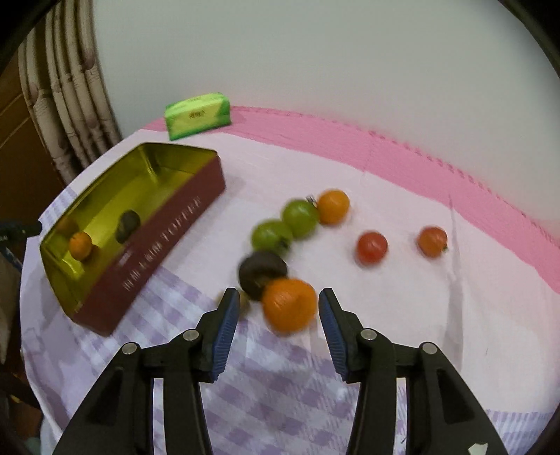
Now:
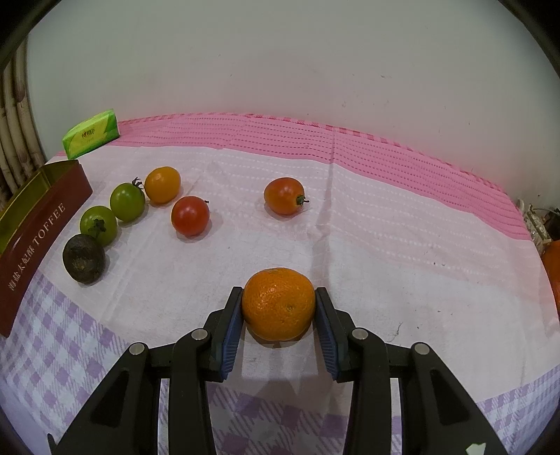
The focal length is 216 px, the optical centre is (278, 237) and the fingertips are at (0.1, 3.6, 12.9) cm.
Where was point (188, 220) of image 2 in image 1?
[375, 253]
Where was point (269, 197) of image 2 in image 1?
[424, 240]
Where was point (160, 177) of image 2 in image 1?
[334, 200]
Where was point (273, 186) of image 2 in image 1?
[427, 231]
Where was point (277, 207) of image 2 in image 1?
[429, 250]
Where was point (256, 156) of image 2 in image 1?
[395, 187]
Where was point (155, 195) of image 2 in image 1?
[328, 216]
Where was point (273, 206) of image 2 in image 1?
[426, 248]
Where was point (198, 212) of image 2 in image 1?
[382, 248]
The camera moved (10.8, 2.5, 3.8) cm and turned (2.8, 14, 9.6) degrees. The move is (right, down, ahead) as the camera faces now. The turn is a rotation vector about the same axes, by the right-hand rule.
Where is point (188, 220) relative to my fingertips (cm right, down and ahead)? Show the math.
In image 1: (375, 253)
Lens distortion: too large to triangulate
Depth ≈ 14.8 cm
Right of the camera ≈ -6.6 cm
Down from the camera ≈ -1.3 cm
Offset = (right, down, depth) - fingertips = (-6.6, -1.3, 14.8) - (0.1, 3.6, 12.9) = (-6.7, -4.9, 1.9) cm
Between the fingers? no
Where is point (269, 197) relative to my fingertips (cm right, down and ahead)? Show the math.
In image 1: (424, 240)
Lens distortion: too large to triangulate
Depth ≈ 17.6 cm
Right of the camera = (x - centre x) · depth / focal length = (269 - 278) · 17.6 / 216 = -0.7 cm
Down from the camera = (y - centre y) · depth / focal length = (197 - 237) · 17.6 / 216 = -3.3 cm
Offset = (right, down, depth) - fingertips = (-0.7, -3.3, 17.6) - (0.1, 3.6, 12.9) = (-0.8, -6.9, 4.7) cm
Between the fingers? no
